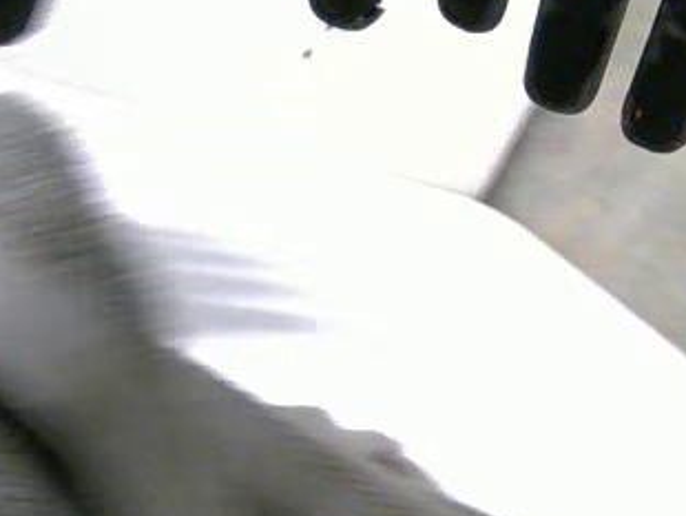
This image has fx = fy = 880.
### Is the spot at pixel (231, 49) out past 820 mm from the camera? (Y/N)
N.

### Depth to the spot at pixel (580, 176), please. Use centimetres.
78.0 cm.

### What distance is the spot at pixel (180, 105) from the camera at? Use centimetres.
62.7 cm.

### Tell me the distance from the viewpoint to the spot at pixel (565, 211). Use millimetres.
787 mm.

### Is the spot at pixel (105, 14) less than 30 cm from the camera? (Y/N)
N.

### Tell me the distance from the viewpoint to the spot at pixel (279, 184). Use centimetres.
58.3 cm.

